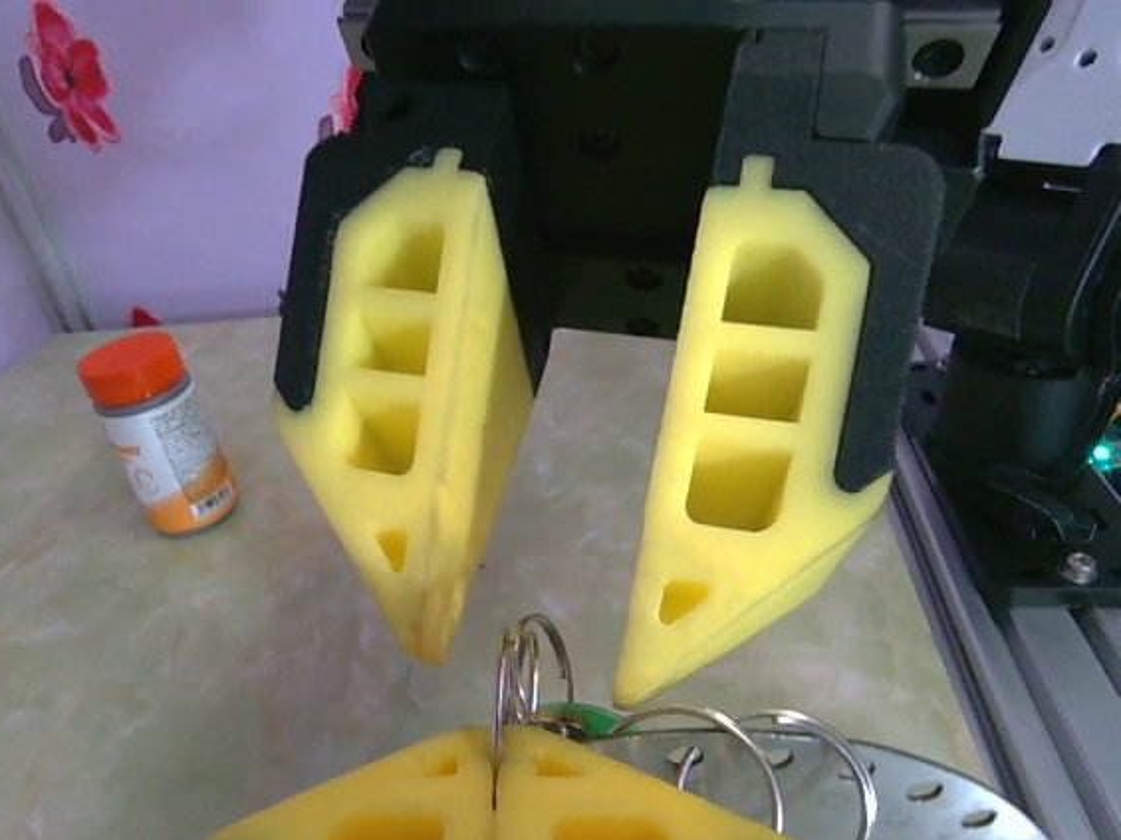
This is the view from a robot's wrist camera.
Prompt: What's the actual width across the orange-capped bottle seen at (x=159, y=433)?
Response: Something like 4.8 cm.

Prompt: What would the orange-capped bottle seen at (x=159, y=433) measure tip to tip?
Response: That's around 11.4 cm.

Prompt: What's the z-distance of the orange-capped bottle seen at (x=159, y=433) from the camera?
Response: I'd say 41.6 cm.

